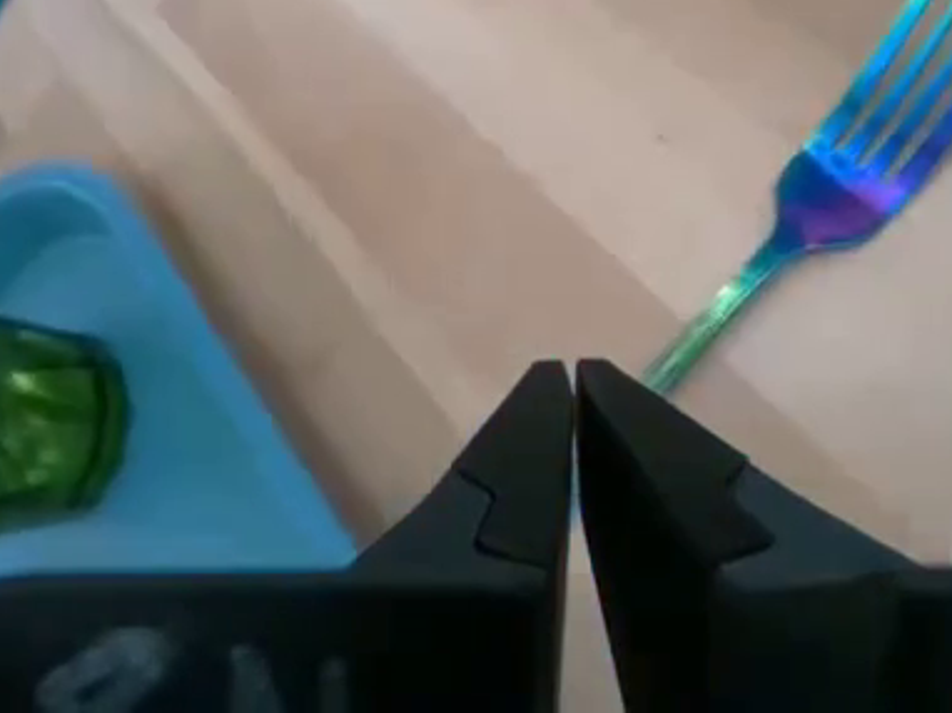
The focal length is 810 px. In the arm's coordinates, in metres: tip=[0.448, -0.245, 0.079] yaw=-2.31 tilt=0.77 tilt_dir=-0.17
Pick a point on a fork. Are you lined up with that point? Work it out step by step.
Fork: at (885, 115)
Spot straight below the gripper: (728, 434)
Error right in the image ~ 0.039 m
Error up in the image ~ 0.065 m
Image right, in the arm's axes = (cos(yaw), sin(yaw)) = (cos(-2.31), sin(-2.31)) = (-0.674, -0.739)
Image up, in the arm's axes = (-sin(yaw), cos(yaw)) = (0.739, -0.674)
Move = error right * image right + error up * image up = 0.039 * (-0.674, -0.739) + 0.065 * (0.739, -0.674) = (0.022, -0.073) m
Target = tip + move = (0.448, -0.245) + (0.022, -0.073) = (0.470, -0.318) m
Length of the move = sqrt(0.022**2 + (-0.073)**2) = 0.076 m
Lined up (within 0.02 m)? 0.076 >= 0.02, so no
